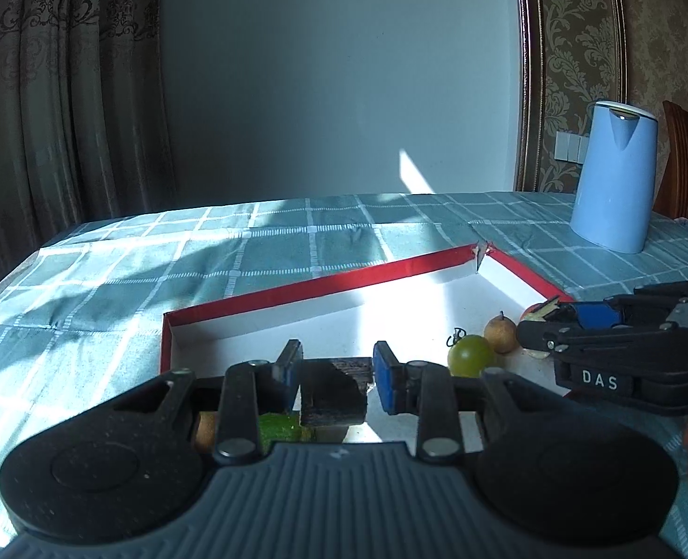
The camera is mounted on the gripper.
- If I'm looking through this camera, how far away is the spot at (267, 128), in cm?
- approximately 109.0 centimetres
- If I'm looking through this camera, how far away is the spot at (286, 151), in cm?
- approximately 112.1 centimetres
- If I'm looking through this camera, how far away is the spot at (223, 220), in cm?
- approximately 53.3 centimetres
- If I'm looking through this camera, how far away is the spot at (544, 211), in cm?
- approximately 58.7 centimetres
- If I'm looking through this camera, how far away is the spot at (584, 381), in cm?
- approximately 13.3 centimetres
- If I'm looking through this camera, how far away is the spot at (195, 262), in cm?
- approximately 40.6 centimetres
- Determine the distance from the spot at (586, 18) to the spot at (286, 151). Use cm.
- approximately 113.1 centimetres
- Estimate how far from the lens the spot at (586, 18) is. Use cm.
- approximately 64.3 centimetres
